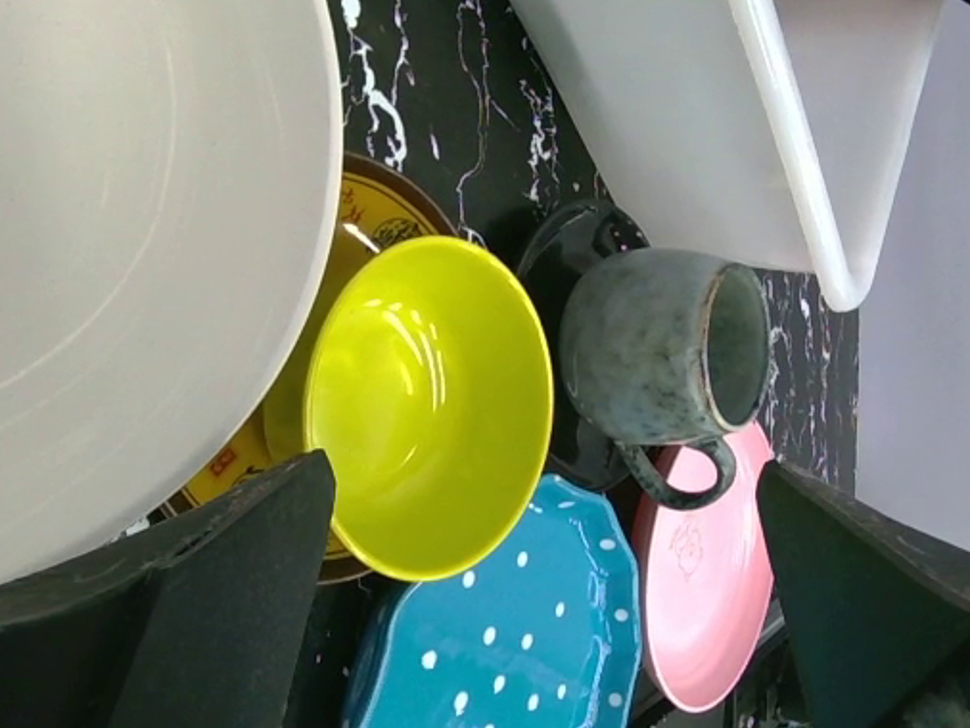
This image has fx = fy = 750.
For the grey mug to get to the plate at [144, 121], it must be dragged across the image to the left.
Moving the yellow bowl at [430, 370] over to the plate at [144, 121] requires a horizontal shift in the frame to the left.
Which way the yellow bowl at [430, 370] moves to reach the black saucer at [583, 232], left or right in the image: right.
Looking at the image, the grey mug is positioned relative to the plate at [144, 121] in this vertical direction: down.
